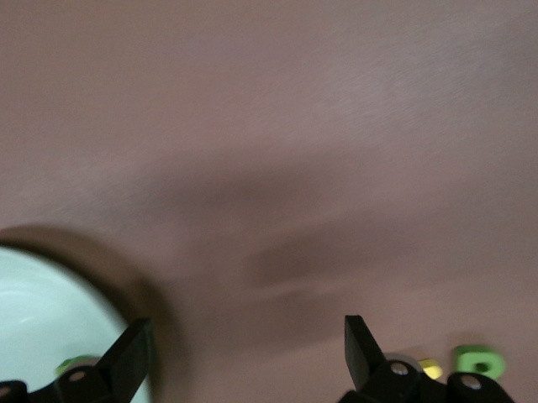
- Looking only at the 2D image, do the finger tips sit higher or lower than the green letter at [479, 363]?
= higher
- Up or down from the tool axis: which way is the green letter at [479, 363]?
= down
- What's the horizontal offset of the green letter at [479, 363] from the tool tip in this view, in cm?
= 14.0 to the right
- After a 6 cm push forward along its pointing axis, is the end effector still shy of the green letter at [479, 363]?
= no
